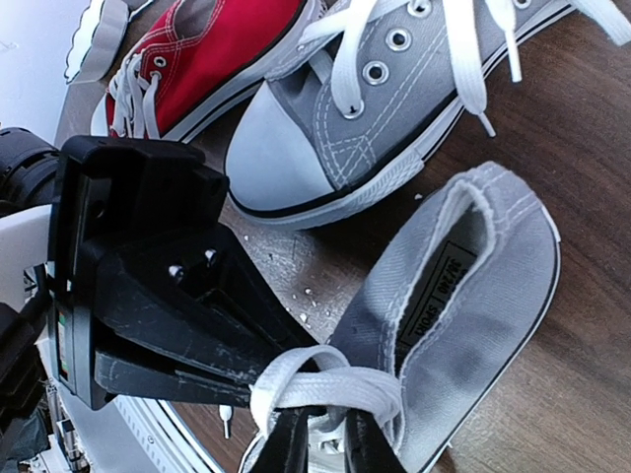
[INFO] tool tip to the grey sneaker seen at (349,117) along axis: 2.5 inches.
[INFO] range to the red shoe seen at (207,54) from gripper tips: 7.5 inches.
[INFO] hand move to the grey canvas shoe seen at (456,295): Right: 1.5 inches; up: 1.3 inches; forward: 0.5 inches.
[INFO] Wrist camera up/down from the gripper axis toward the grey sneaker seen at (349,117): Up.
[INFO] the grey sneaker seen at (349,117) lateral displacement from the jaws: Right: 0.4 inches.
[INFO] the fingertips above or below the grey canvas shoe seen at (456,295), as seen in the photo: Below.
